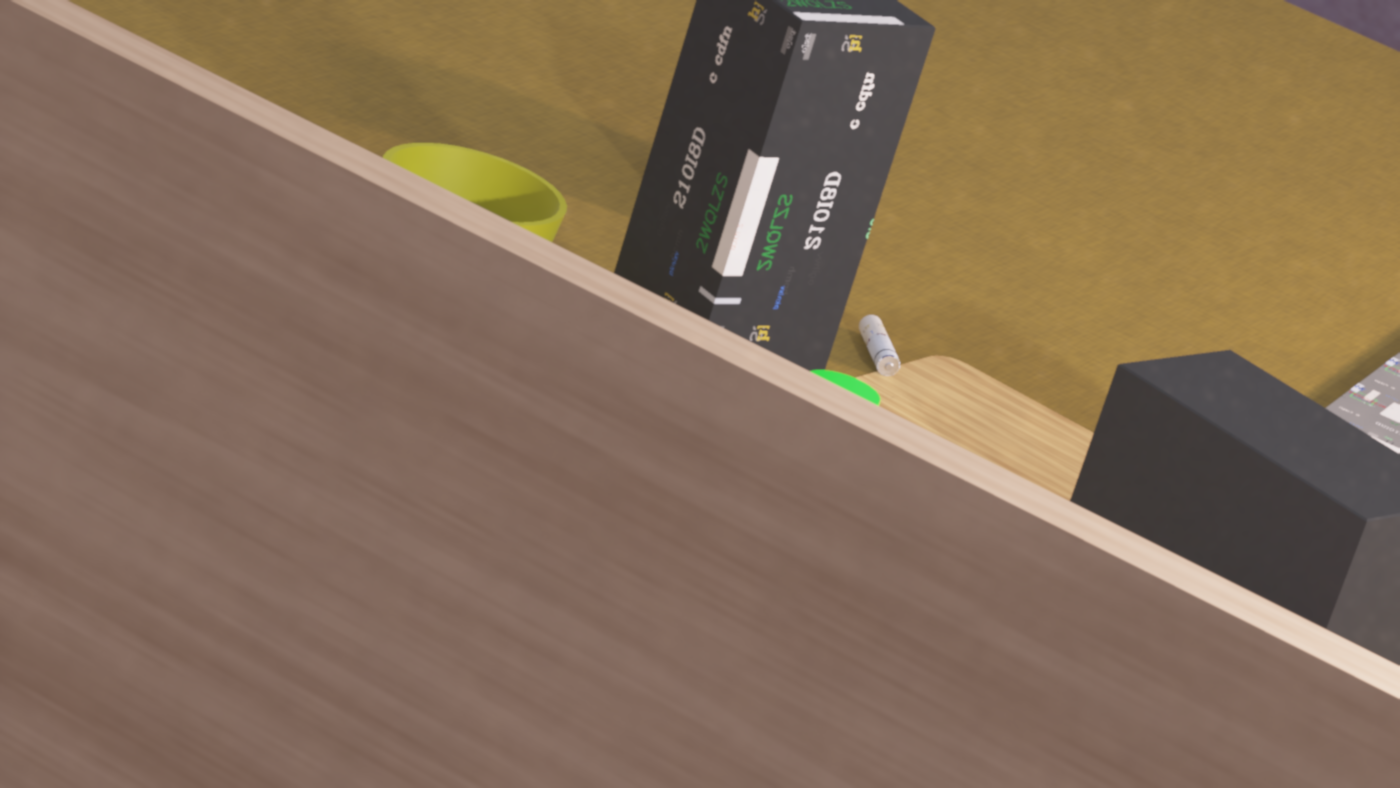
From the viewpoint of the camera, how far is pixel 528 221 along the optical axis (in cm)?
190.6

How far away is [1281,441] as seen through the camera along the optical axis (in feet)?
6.060

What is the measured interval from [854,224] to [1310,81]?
85.8 cm

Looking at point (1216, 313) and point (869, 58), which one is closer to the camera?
point (869, 58)

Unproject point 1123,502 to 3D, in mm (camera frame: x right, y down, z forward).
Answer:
(173, 44, 1880)

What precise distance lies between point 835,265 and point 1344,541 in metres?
0.235

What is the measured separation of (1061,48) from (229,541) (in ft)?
4.035

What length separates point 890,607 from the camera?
1.316 meters

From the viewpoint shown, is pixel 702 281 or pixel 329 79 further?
pixel 329 79

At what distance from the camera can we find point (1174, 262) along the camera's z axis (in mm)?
2306

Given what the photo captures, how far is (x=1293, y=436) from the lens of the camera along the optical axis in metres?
1.856

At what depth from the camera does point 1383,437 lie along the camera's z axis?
213.4 cm

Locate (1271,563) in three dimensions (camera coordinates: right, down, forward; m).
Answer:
(0.227, 0.067, 1.830)

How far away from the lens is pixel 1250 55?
2.678 meters

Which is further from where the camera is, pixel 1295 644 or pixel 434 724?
pixel 434 724

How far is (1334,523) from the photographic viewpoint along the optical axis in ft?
5.928

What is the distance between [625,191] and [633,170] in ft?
0.104
